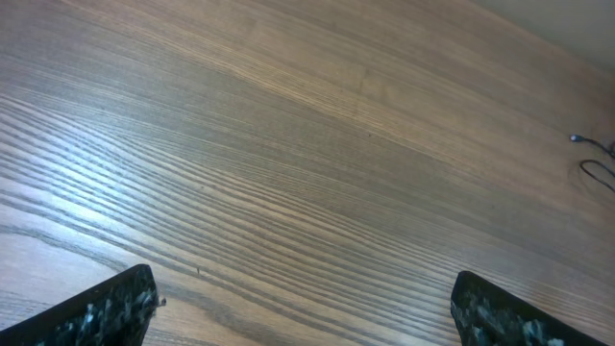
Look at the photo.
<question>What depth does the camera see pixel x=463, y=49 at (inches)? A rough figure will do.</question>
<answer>21</answer>
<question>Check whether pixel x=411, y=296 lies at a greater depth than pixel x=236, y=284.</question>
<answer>Yep</answer>
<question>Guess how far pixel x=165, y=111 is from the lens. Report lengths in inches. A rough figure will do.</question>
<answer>13</answer>
